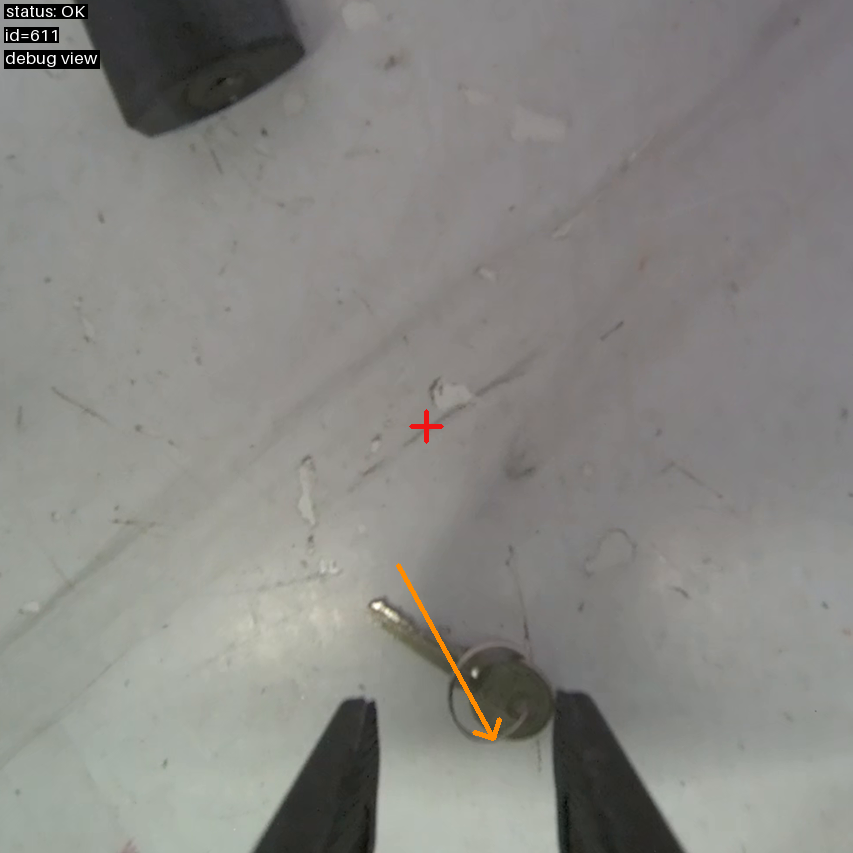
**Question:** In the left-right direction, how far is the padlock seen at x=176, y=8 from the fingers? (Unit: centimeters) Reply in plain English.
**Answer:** Roughly 4.3 centimetres left for the padlock seen at x=176, y=8.

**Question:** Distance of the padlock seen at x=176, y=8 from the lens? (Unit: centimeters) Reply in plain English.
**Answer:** Roughly 9.3 centimetres from the viewpoint.

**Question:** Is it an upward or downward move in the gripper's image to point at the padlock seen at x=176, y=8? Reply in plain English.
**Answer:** Up, in its own frame.

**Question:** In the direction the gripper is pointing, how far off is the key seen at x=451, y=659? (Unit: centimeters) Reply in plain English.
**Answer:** 1.9 centimetres in the pointing direction.

